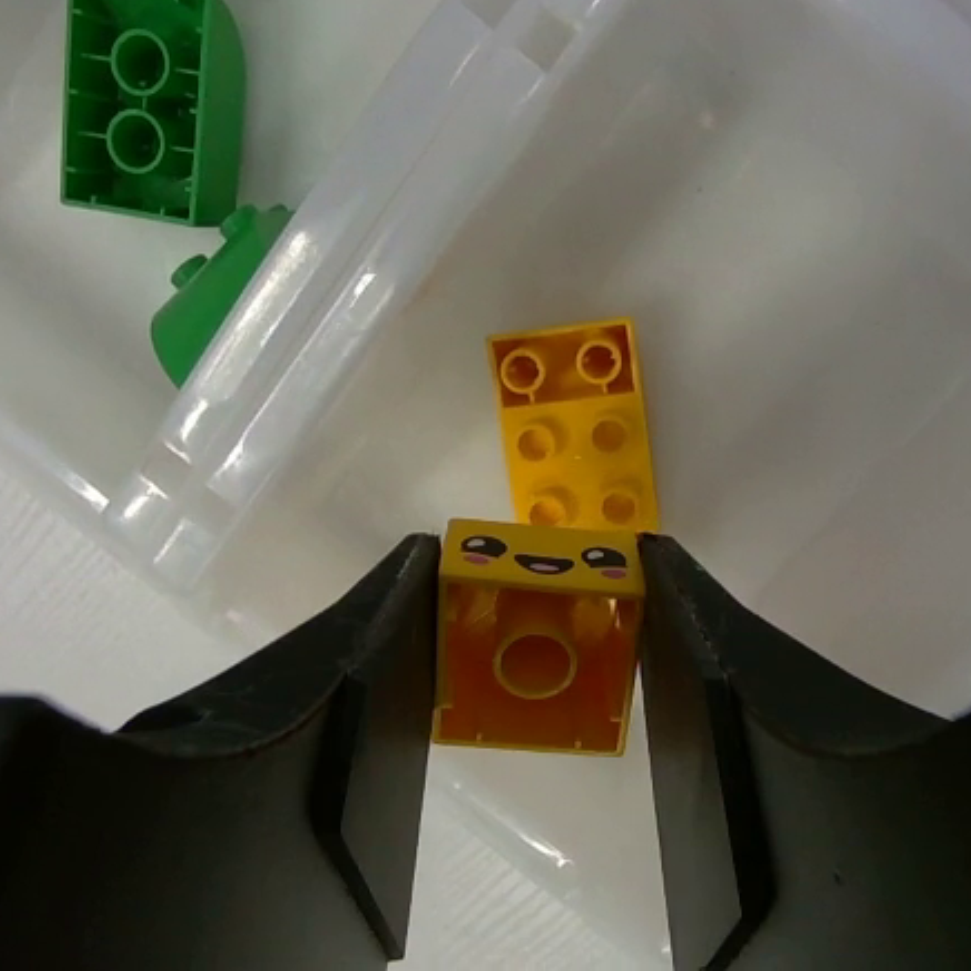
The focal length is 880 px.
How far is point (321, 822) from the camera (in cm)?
7.2
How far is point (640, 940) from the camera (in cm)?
20.2
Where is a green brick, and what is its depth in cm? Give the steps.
Position in the image: (152, 148)
Endpoints: (64, 96), (242, 102)
Size in pixels = √((242 - 64)² + (102 - 96)²) = 178 px
Physical size ≈ 3.6 cm
Distance from the camera = focal length × physical size / size in pixels = 880 × 3.6 / 178 = 17.8 cm
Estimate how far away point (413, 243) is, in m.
0.128
